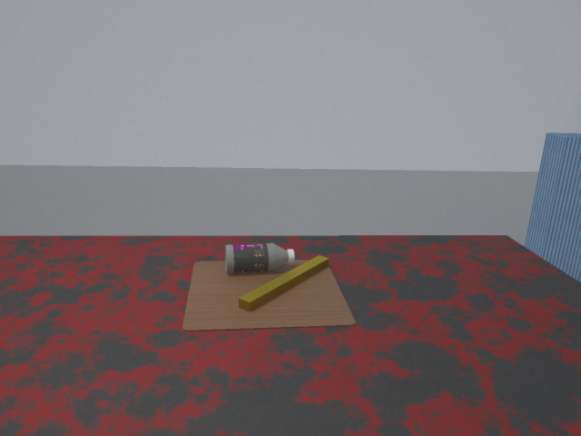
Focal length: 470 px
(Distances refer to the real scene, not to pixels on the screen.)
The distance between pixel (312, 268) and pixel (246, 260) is 148 mm.
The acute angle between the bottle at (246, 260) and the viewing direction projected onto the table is 78 deg.
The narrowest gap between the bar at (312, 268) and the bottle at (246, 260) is 20 mm.
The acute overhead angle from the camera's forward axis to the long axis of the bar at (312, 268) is 36 deg.
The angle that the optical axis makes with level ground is 18 deg.
